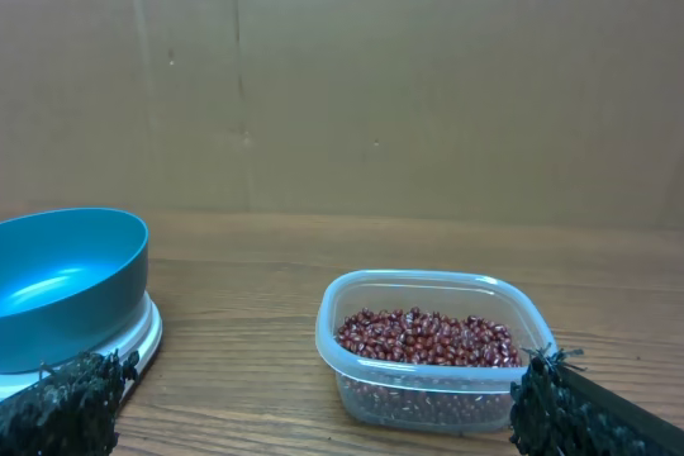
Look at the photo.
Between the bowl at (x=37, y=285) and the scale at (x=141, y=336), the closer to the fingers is the scale.
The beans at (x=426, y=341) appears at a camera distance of thirty-one centimetres.
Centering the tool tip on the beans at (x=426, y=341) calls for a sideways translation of eight centimetres to the right.
